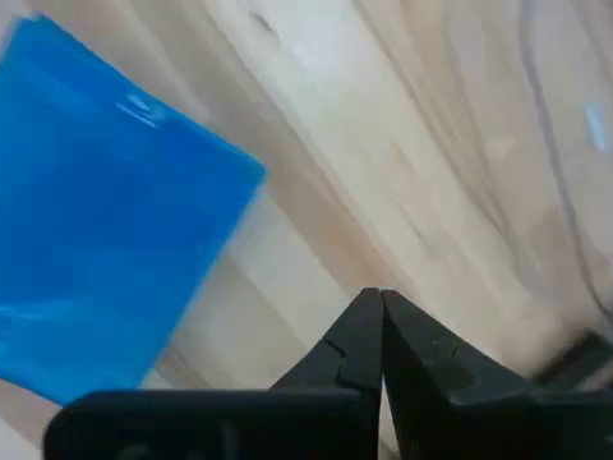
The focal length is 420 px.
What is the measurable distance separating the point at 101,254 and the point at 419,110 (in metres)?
0.209

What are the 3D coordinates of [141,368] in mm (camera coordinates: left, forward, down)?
(91, 238, 77)

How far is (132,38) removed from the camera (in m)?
0.248

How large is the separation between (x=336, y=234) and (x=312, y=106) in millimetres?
84

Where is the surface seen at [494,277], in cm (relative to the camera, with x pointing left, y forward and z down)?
(-14.0, 29.7, 3.5)

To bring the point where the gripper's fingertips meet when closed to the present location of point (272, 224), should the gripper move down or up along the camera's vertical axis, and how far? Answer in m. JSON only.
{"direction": "up", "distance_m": 0.023}

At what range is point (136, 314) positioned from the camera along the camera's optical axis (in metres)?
0.233

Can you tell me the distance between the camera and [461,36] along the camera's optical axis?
0.267m

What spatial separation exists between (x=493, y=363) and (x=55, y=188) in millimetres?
225

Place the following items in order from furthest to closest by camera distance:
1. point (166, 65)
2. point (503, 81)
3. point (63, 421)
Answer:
point (503, 81)
point (166, 65)
point (63, 421)

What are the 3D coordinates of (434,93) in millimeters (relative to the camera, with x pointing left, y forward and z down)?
(-85, 271, -90)

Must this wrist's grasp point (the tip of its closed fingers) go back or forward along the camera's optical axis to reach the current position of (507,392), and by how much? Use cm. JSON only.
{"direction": "back", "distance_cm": 5.3}

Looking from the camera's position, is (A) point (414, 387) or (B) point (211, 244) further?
(B) point (211, 244)

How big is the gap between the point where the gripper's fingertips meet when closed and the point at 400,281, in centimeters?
18.9

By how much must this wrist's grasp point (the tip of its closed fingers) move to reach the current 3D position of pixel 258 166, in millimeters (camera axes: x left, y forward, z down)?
(45, 124, -54)

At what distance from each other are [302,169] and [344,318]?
0.194 m

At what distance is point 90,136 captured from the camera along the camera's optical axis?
0.218 meters

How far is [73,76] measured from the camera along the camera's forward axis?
0.215 metres

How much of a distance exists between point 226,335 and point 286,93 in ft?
0.530

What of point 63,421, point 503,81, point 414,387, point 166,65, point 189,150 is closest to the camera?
point 63,421

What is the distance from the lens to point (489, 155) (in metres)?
0.282

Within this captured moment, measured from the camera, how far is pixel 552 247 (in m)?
0.299

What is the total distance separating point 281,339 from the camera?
28.7cm

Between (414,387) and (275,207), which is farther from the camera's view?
(275,207)

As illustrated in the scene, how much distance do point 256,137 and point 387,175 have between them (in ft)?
0.292

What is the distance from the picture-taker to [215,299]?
0.278 meters
